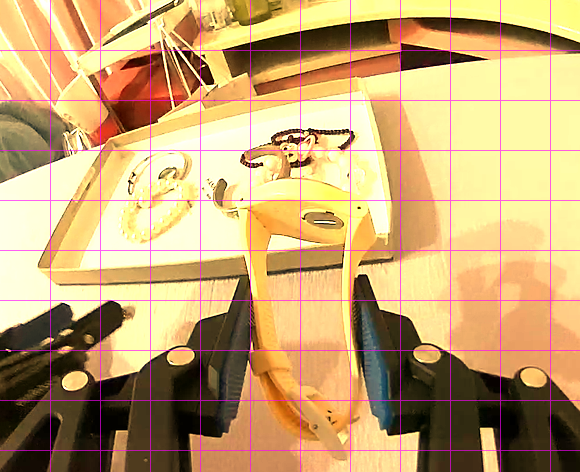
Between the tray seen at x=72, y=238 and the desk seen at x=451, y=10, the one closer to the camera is the tray.
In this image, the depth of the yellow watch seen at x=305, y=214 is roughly 124 mm.
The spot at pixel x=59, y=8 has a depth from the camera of 724 mm.
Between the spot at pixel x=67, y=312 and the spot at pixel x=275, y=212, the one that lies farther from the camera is the spot at pixel x=67, y=312.
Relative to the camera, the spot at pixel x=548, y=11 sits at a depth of 412 mm.
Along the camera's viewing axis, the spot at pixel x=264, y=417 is 175 mm out.
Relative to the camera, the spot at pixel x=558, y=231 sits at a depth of 186 mm.
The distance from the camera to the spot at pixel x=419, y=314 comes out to 188 mm.
